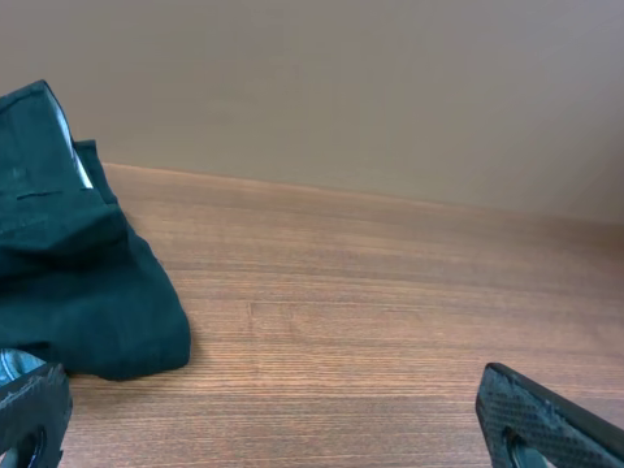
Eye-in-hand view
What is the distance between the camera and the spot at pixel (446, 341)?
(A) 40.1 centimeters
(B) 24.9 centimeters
A

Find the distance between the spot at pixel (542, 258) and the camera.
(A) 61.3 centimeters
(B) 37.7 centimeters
A

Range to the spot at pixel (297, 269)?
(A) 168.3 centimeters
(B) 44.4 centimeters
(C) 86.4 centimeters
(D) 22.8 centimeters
B

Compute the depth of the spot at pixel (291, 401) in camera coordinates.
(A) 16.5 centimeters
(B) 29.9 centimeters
B

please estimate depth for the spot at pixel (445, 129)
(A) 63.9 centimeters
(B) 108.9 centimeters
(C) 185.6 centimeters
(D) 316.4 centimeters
A

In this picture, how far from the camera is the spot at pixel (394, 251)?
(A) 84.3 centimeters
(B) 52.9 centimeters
B

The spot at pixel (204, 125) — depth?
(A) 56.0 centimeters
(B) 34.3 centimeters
A

